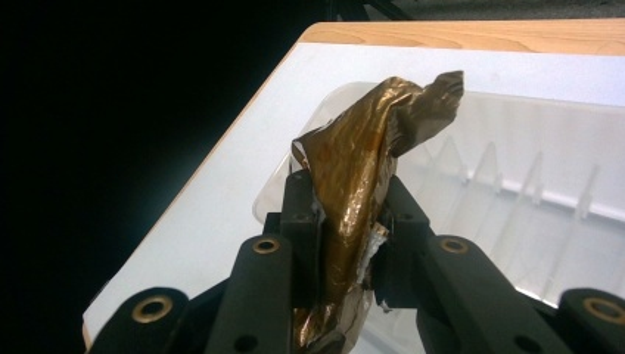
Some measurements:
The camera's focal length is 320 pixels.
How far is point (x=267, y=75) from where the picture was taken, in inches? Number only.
20.9
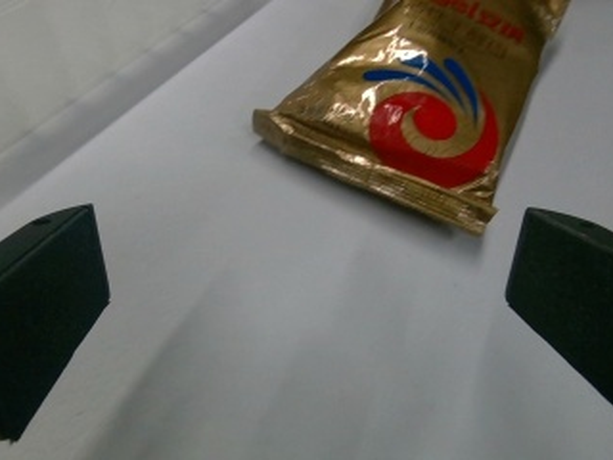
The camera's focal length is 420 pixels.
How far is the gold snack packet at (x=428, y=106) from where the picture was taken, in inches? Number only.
6.4
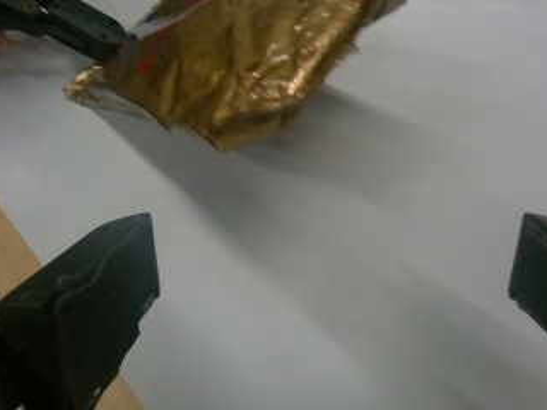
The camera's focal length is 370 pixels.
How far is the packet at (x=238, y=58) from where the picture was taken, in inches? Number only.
5.2
